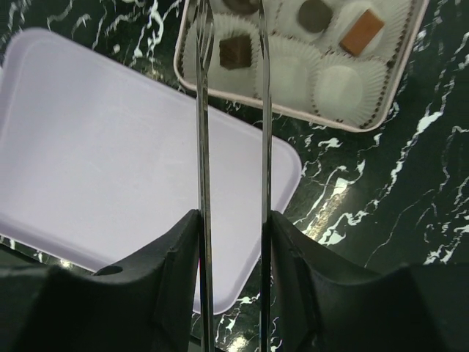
Fingertips to the dark round chocolate at [315, 14], what's the distance?

0.209 m.

From the tips of the fingers, how far is it to the pale lavender rectangular plastic tray at [98, 138]?

0.213 m.

